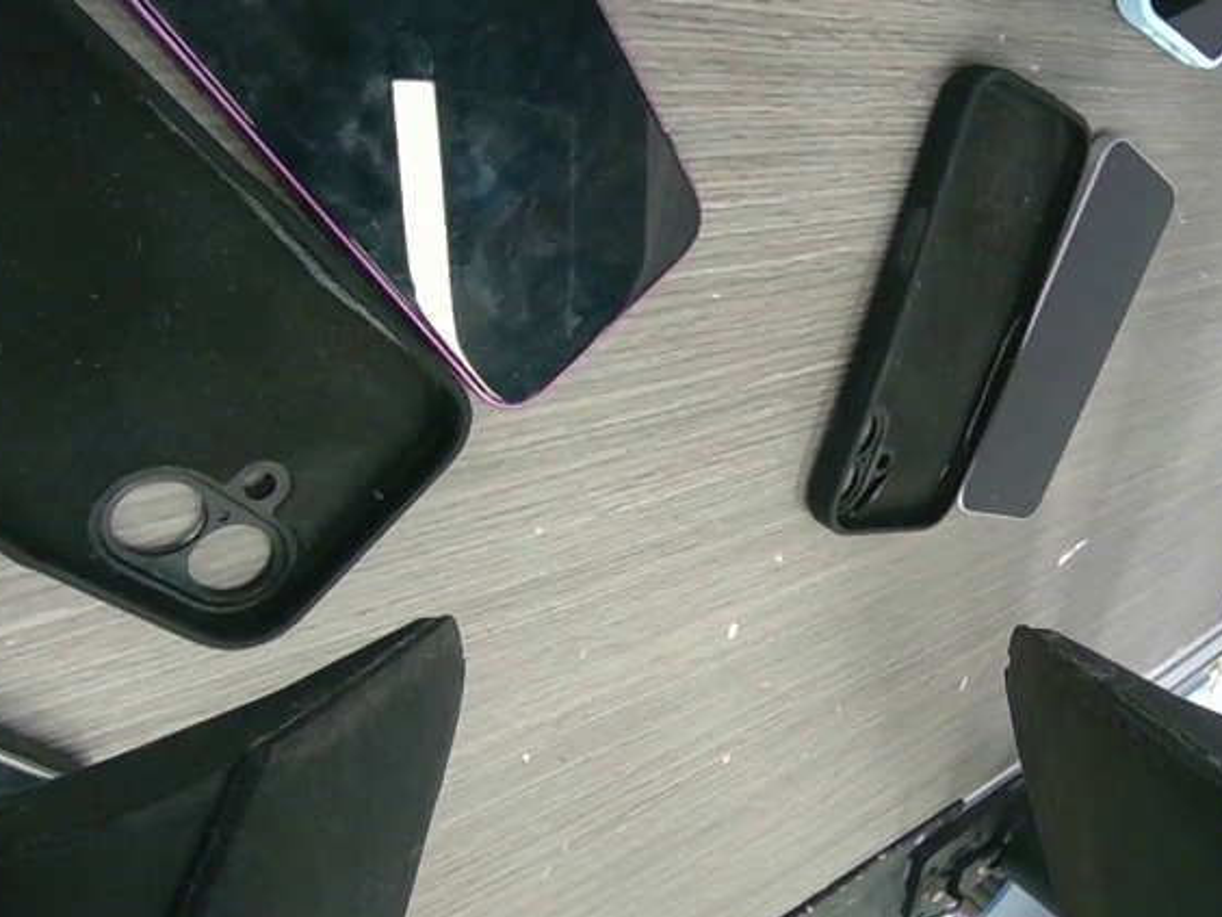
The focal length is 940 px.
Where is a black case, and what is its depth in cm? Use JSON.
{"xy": [999, 168], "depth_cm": 30.0}
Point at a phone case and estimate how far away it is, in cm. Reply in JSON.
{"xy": [113, 334], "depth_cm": 16.1}
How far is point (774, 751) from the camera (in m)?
0.378
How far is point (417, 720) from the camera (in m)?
0.128
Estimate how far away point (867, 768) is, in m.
0.440
